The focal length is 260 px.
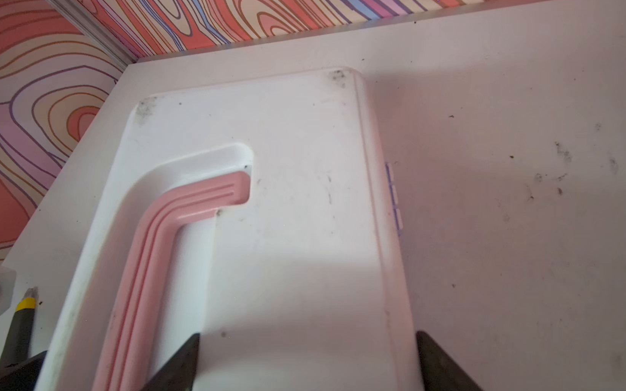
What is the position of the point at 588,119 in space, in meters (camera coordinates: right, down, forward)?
(0.204, -0.053, 0.198)

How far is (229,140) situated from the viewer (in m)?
0.124

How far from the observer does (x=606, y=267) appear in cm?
16.0

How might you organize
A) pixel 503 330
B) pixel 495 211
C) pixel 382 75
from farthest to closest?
pixel 382 75 → pixel 495 211 → pixel 503 330

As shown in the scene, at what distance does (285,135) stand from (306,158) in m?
0.017

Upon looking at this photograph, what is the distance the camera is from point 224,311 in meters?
0.087

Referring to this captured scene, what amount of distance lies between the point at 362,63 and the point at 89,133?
610 millimetres

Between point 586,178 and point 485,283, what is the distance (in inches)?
3.86

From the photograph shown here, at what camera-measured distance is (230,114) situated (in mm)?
132

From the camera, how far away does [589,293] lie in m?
0.158

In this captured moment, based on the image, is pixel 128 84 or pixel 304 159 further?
pixel 128 84

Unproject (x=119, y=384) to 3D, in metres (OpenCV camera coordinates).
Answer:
(-0.072, 0.066, 0.090)

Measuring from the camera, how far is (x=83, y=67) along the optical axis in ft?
1.959

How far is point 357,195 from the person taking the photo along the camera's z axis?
99 millimetres

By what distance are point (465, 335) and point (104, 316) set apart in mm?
204

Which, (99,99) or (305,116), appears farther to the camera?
(99,99)

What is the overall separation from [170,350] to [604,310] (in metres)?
0.233

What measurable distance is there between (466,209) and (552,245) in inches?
2.10

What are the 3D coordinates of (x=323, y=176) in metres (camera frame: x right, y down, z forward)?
(0.004, -0.007, 0.106)

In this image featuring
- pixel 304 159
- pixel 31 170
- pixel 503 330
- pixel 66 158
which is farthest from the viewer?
pixel 66 158

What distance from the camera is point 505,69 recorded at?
239 mm

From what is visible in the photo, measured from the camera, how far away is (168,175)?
0.127 meters

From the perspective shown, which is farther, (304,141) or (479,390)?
(304,141)
